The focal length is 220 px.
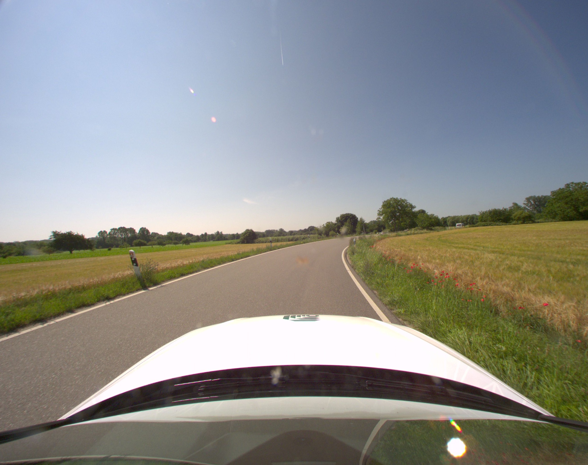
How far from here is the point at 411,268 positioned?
7.87 m

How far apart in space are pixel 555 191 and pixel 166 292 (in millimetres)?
118019

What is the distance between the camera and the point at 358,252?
1259cm

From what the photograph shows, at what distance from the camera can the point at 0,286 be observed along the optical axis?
1044 centimetres

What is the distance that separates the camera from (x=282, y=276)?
25.0 feet

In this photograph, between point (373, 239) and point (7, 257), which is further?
point (7, 257)

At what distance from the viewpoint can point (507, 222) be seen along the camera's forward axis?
75051mm

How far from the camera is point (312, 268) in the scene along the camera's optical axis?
908 centimetres

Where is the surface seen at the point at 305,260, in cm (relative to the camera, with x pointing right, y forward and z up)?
(41, 1151, -154)

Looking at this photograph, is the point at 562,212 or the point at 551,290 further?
the point at 562,212

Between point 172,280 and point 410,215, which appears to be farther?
point 410,215

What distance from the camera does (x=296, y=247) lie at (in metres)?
21.7

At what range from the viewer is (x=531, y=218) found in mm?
75941

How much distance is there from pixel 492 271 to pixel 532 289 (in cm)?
202

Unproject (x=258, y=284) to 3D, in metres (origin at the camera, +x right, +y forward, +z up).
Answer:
(-1.19, 6.55, -1.57)

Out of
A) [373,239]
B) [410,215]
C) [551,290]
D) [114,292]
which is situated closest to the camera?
[551,290]

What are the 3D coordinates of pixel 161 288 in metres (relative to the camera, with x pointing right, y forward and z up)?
(-3.80, 6.10, -1.57)

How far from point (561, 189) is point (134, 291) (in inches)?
4803

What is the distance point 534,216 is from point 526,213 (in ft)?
10.6

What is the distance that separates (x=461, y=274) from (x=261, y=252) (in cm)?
1243

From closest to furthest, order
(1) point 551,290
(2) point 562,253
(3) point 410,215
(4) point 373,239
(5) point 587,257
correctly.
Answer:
(1) point 551,290, (5) point 587,257, (2) point 562,253, (4) point 373,239, (3) point 410,215

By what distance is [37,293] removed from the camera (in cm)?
771

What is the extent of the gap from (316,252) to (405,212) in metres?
64.8
